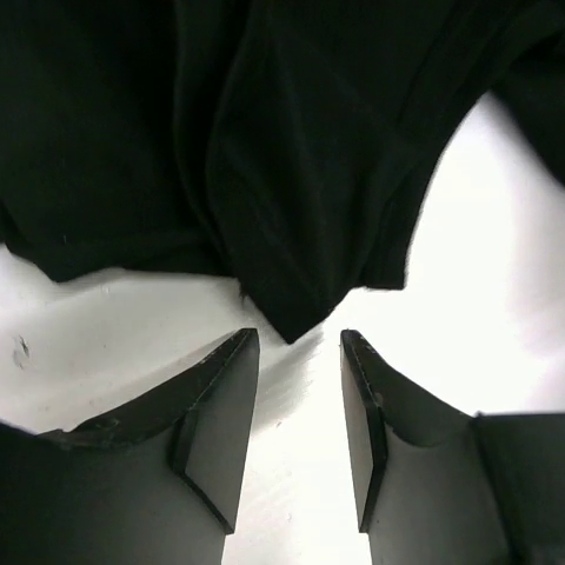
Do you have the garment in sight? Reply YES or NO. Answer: YES
